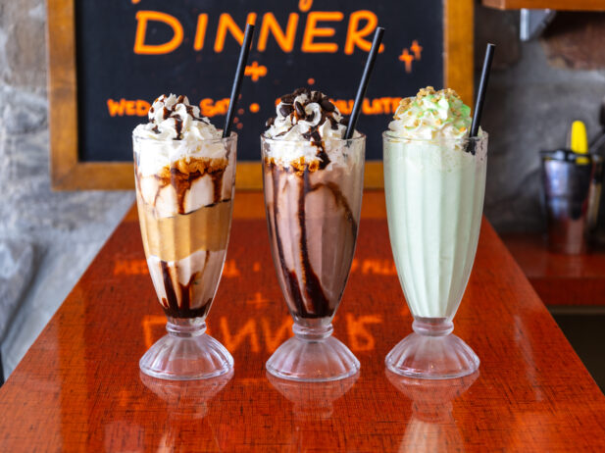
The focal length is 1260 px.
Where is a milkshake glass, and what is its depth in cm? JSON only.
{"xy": [312, 229], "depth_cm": 104.4}
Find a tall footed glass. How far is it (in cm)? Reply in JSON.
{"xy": [184, 247], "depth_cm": 105.9}
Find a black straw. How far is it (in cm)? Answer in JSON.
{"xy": [238, 79], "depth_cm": 105.6}
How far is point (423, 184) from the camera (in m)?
1.040
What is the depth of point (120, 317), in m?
1.204
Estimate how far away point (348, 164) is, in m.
1.034
